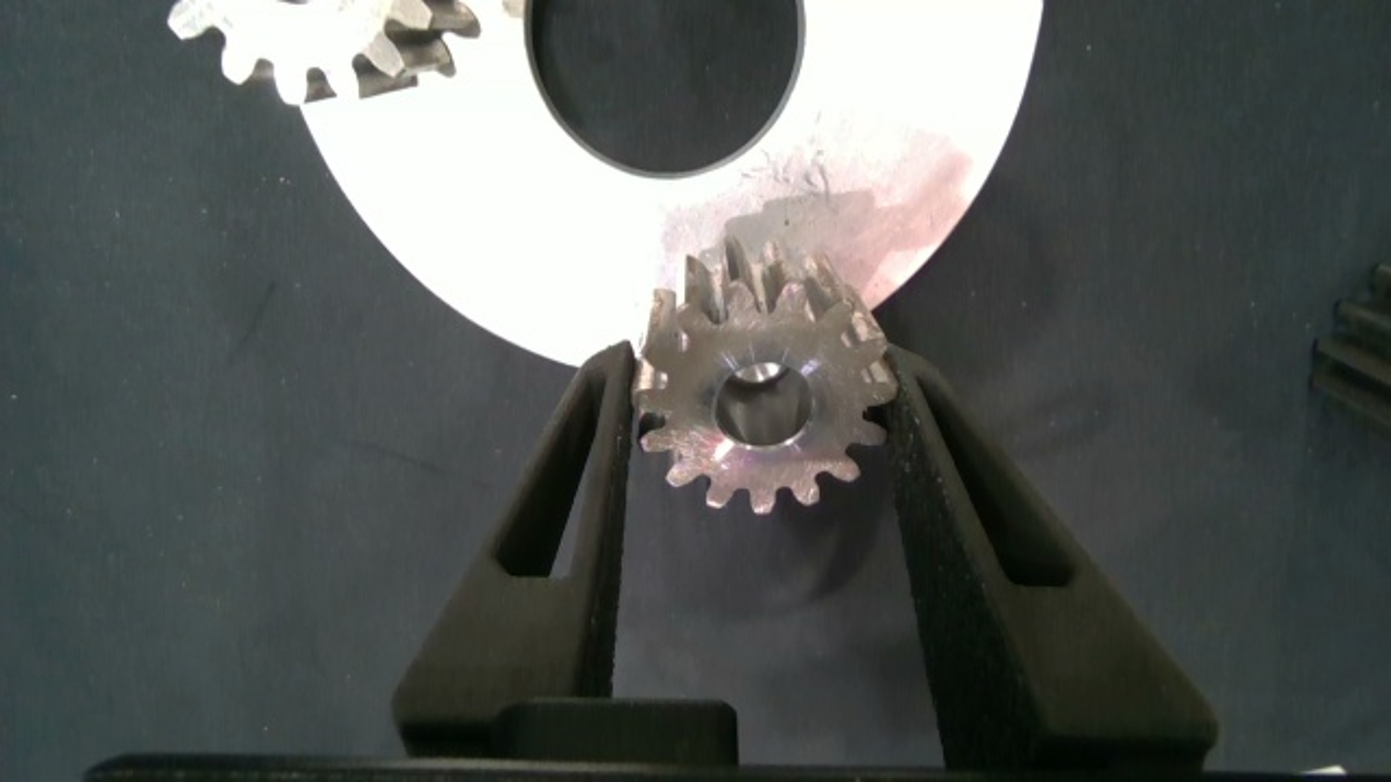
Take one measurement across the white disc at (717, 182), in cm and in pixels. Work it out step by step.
Physical span ≈ 13.1 cm
Edge pixels: (340, 182), (981, 182)
Apparent span = 981 - 340 = 641 px
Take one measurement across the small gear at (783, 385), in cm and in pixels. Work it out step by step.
Physical span ≈ 3.6 cm
Edge pixels: (643, 353), (870, 406)
Apparent span = sqrt((870 - 643)^2 + (406 - 353)^2) = 233 px
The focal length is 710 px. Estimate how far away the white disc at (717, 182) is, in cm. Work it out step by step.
Distance from the camera = focal length * physical span / apparent span = 710 * 13.1 / 641 = 14.5 cm
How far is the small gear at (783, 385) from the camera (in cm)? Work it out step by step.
Distance from the camera = focal length * physical span / apparent span = 710 * 3.6 / 233 = 11.0 cm
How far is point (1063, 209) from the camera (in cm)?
15.5
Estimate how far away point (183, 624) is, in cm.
19.4
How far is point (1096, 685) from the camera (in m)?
0.067
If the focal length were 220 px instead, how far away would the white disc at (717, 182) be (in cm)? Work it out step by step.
Distance from the camera = focal length * physical span / apparent span = 220 * 13.1 / 641 = 4.5 cm
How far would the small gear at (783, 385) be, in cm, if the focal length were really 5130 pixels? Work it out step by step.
Distance from the camera = focal length * physical span / apparent span = 5130 * 3.6 / 233 = 79.3 cm
